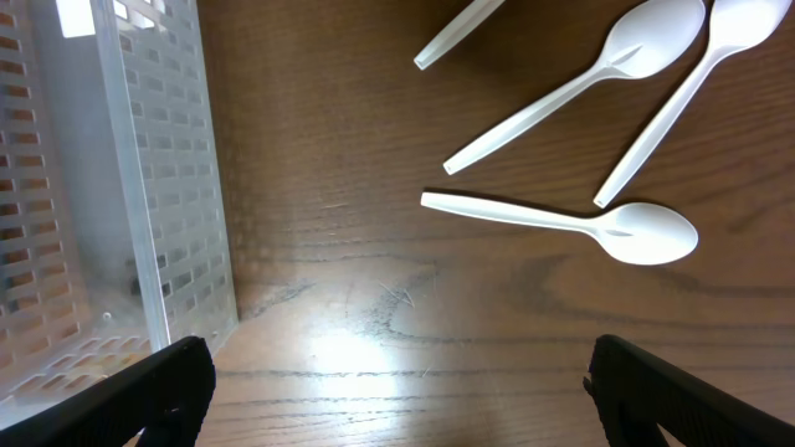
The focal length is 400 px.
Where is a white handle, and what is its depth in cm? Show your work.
Position in the image: (526, 118)
Edges: (446, 170), (602, 69)
Apparent size = sqrt((602 - 446)^2 + (170 - 69)^2) = 186 px
True size ≈ 10.5 cm
Depth = focal length * true size / apparent size = 400 * 10.5 / 186 = 22.6 cm
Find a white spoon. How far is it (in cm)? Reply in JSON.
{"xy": [752, 26], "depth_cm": 21.9}
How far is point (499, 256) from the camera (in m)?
0.250
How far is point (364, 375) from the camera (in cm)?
26.7
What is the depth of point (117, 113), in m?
0.159
